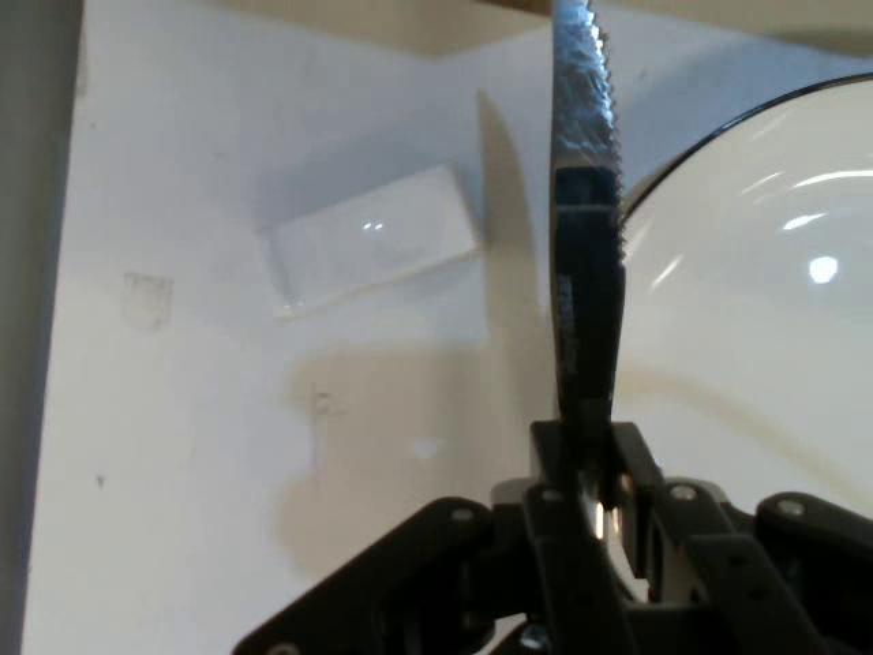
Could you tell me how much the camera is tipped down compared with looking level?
79°
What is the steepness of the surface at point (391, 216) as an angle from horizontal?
3°
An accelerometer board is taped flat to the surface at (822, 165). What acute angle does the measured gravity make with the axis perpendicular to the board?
40°
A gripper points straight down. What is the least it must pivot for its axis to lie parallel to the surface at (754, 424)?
88°
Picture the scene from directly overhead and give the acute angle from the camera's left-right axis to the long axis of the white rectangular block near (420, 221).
19°
